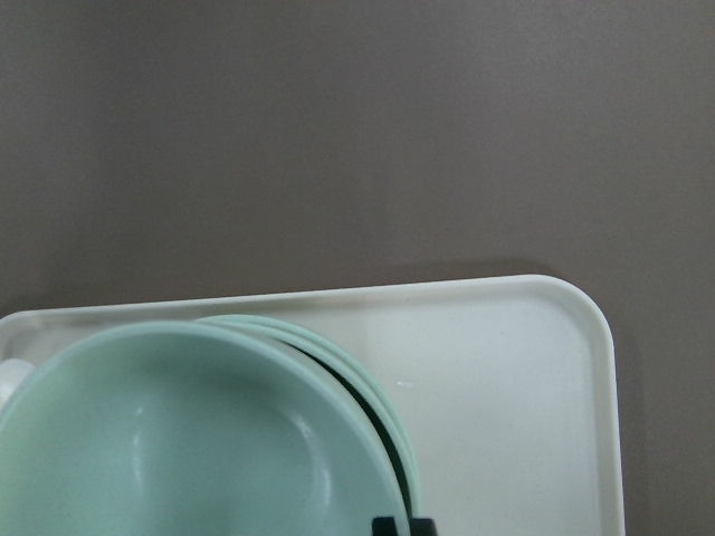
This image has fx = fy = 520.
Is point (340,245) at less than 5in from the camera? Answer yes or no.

no

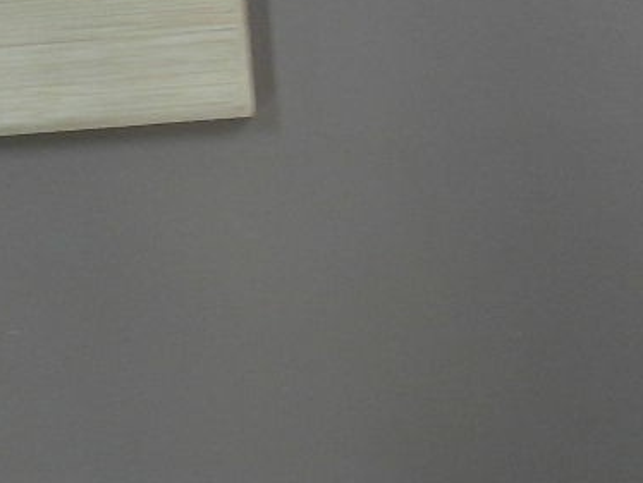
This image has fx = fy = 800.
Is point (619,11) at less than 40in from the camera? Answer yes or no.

yes

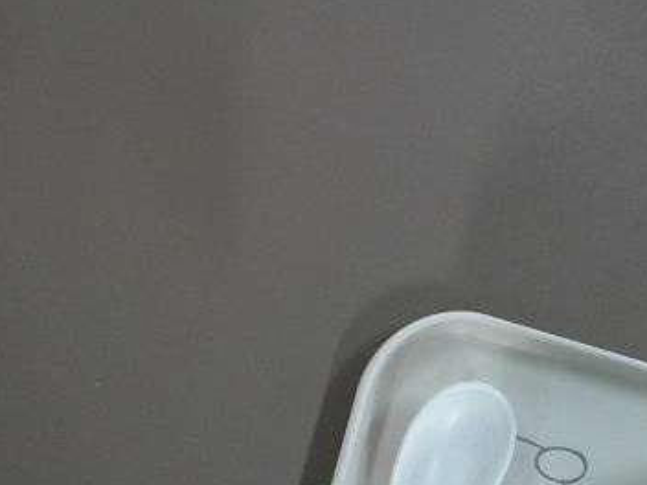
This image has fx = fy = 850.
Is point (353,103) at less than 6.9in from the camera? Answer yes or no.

no

